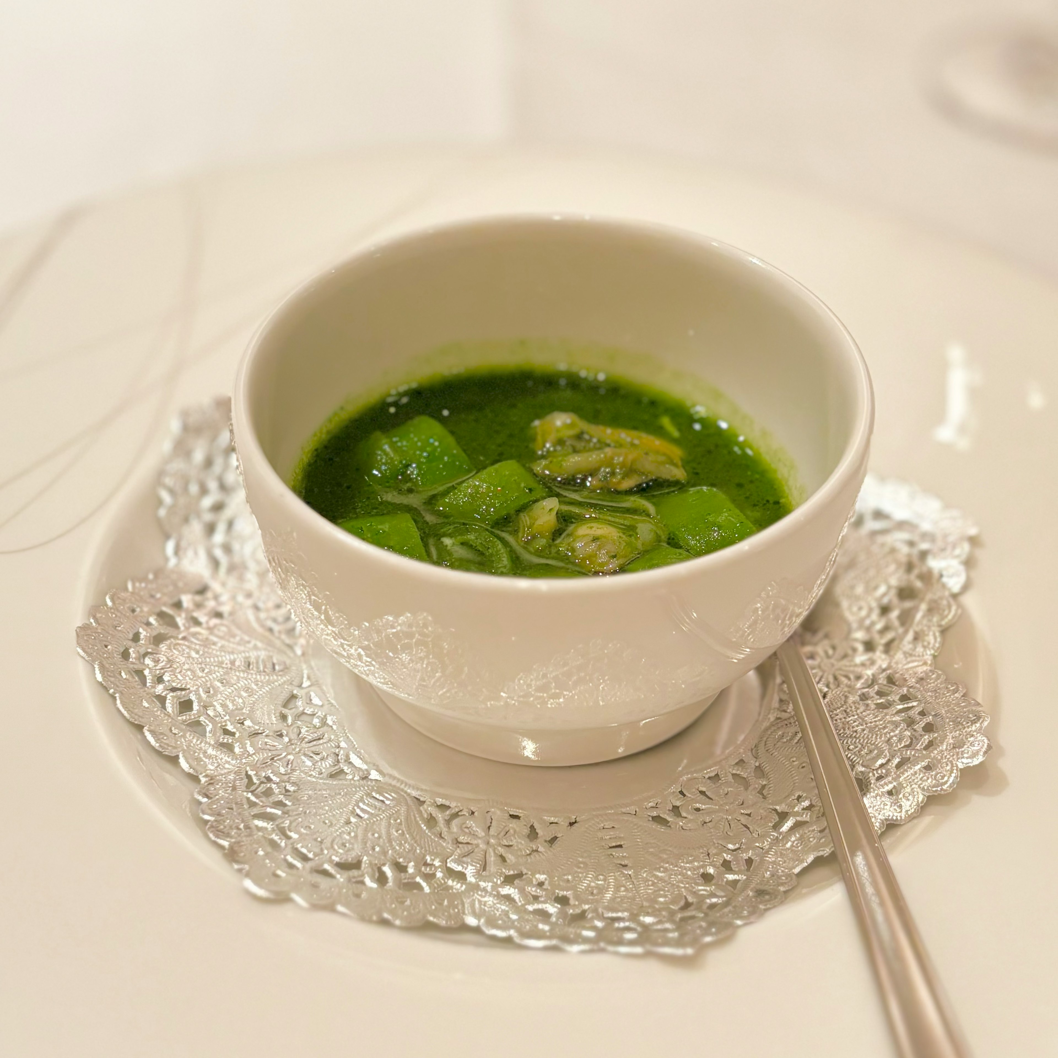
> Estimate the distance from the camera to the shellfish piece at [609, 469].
about 11.8 inches
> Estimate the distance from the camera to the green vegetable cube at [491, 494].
about 11.3 inches
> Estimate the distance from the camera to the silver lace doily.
about 10.0 inches
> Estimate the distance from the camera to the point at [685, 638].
about 9.5 inches
